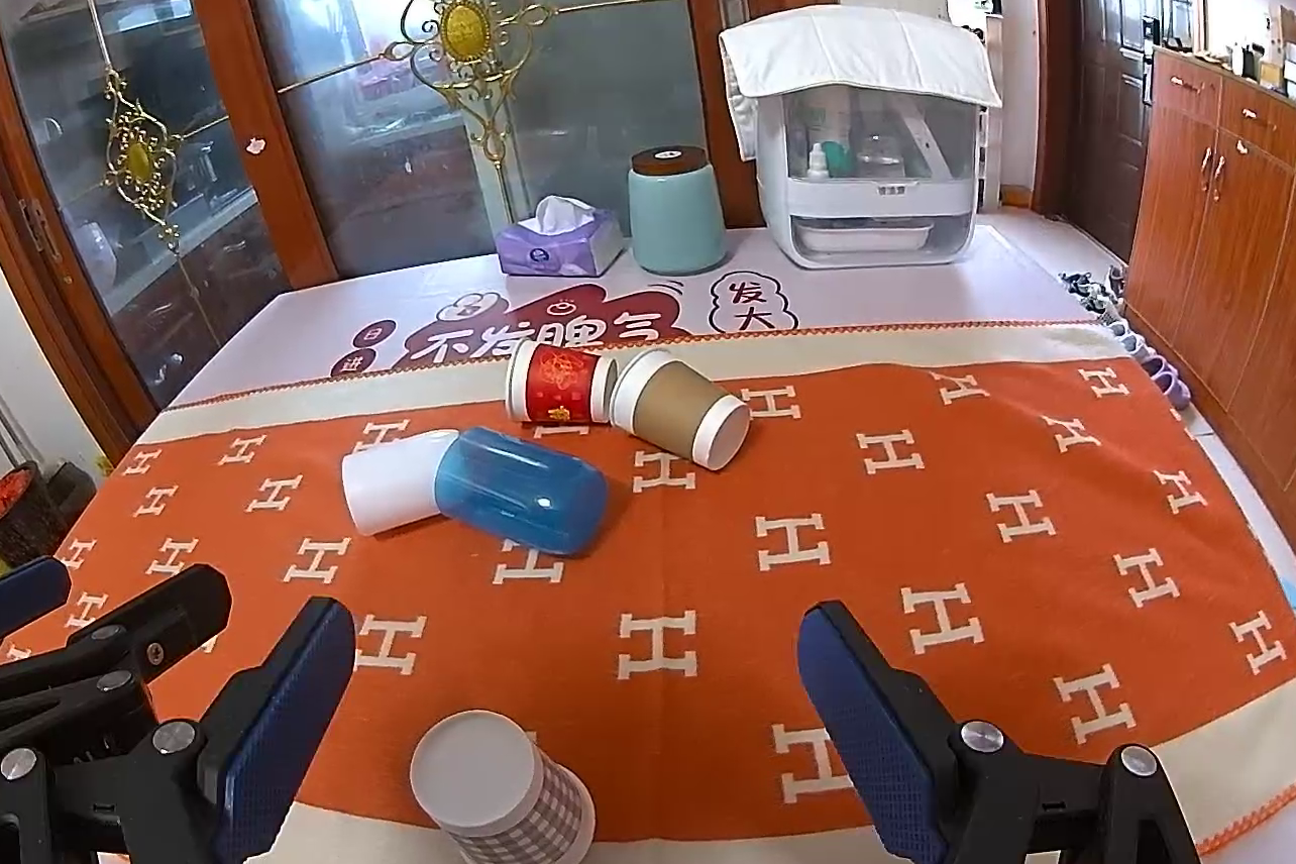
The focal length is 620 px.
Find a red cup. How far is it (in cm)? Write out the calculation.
Position in the image: (551, 385)
Edges: (552, 424), (566, 348)
Apparent size = √((566 − 552)² + (424 − 348)²) = 77 px
True size ≈ 6.2 cm
Depth = focal length × true size ÷ apparent size = 620 × 6.2 ÷ 77 = 49.9 cm
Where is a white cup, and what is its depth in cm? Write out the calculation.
Position in the image: (389, 484)
Edges: (393, 439), (418, 520)
Apparent size = √((418 − 393)² + (520 − 439)²) = 85 px
True size ≈ 6.2 cm
Depth = focal length × true size ÷ apparent size = 620 × 6.2 ÷ 85 = 45.2 cm
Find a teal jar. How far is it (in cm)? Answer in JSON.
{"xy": [675, 211], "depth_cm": 65.1}
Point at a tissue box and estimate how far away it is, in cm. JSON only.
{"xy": [529, 252], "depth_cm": 74.3}
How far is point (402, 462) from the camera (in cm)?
43.2
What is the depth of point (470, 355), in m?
0.642
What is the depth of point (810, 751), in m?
0.275
